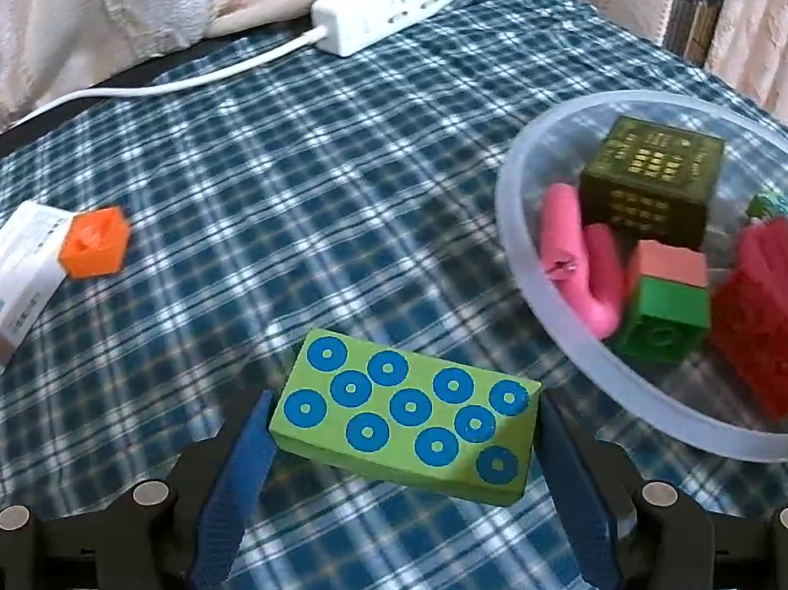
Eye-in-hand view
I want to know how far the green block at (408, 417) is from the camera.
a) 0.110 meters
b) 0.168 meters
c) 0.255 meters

a)

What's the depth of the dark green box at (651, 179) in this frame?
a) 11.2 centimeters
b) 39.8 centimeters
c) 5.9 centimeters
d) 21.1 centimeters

d)

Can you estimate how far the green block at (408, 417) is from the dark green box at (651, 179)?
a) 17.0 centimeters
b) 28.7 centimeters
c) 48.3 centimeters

a)

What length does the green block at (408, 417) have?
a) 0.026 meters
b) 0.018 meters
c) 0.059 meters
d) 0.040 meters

c)

